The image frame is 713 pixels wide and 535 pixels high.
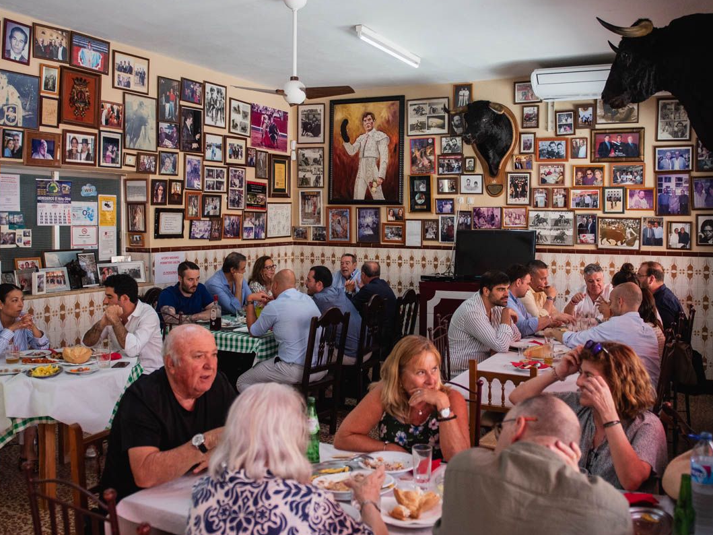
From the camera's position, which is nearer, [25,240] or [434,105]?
[25,240]

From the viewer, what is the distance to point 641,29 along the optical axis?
4.35m

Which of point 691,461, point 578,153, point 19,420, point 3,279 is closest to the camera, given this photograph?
point 691,461

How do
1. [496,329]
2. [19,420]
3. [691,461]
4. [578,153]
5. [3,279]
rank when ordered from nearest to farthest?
[691,461] → [19,420] → [496,329] → [3,279] → [578,153]

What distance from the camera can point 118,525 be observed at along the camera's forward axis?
91.5 inches

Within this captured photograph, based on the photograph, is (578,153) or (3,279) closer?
(3,279)

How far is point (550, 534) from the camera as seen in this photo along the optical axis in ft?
5.63

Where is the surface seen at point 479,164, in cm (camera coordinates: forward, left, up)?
(858, -157, 131)

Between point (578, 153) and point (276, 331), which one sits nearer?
point (276, 331)

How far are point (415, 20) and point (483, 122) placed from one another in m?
2.55

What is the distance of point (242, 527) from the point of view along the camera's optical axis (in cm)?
197

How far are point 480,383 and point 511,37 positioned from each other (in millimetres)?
4097

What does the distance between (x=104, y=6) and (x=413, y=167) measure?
4378 millimetres

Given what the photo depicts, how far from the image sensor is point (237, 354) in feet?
21.7

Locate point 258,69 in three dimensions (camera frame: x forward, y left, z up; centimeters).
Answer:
(809, 115, 236)

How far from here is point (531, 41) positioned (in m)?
6.65

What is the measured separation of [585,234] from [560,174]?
79cm

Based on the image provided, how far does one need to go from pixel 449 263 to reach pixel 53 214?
184 inches

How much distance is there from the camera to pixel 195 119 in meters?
7.93

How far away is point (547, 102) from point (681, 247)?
7.54 ft

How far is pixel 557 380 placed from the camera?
130 inches

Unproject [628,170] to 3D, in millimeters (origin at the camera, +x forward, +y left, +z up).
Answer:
(7767, -3176, 1135)

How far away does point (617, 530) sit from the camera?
5.63 feet
